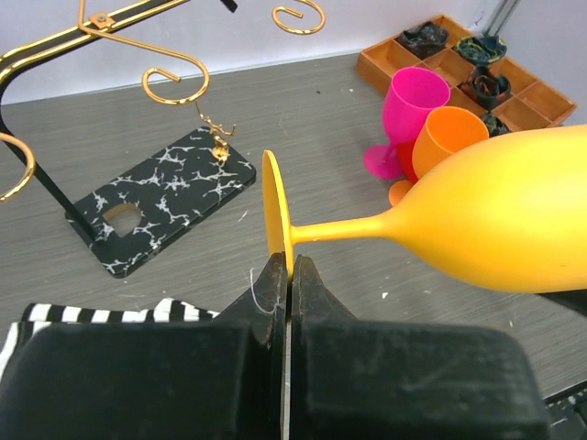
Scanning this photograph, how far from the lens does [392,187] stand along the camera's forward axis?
604mm

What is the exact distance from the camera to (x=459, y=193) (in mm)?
146

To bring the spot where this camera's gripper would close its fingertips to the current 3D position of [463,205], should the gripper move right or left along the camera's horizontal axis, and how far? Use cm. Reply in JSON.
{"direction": "right", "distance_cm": 7.1}

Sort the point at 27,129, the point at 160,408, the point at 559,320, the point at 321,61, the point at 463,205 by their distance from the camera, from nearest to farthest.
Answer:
the point at 160,408 < the point at 463,205 < the point at 559,320 < the point at 27,129 < the point at 321,61

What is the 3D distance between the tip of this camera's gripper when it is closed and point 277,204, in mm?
27

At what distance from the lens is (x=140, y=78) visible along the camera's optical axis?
0.680 m

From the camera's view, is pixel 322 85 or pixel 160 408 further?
pixel 322 85

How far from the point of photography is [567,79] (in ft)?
2.446

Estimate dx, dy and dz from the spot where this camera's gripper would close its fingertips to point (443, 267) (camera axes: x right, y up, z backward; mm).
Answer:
(71, -4, -14)

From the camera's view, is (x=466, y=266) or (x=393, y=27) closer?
(x=466, y=266)

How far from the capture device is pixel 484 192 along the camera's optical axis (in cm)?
14.1

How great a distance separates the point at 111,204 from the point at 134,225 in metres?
0.046

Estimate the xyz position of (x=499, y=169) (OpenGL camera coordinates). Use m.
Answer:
(0.082, 0.021, -0.143)

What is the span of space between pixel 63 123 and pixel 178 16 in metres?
0.271

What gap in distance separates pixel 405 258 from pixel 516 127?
39.1cm

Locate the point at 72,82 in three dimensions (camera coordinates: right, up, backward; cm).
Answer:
(-39.8, 25.2, -64.1)

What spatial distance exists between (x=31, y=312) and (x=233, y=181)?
318 mm

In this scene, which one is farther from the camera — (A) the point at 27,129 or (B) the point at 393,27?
(B) the point at 393,27

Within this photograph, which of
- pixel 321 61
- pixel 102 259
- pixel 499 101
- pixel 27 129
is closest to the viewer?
pixel 102 259

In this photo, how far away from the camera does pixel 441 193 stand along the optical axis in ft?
0.496

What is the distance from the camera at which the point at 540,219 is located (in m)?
0.133

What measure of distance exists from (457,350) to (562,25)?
0.970 meters

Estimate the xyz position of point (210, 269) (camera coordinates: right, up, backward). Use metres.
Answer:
(-0.117, -0.068, -0.508)

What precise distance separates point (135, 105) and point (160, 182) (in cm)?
19.6

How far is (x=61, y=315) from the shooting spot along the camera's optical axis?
17.91 inches

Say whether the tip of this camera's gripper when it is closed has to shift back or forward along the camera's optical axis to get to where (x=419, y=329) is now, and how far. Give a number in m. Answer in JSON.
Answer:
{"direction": "back", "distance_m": 0.115}

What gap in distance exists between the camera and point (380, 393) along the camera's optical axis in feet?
0.100
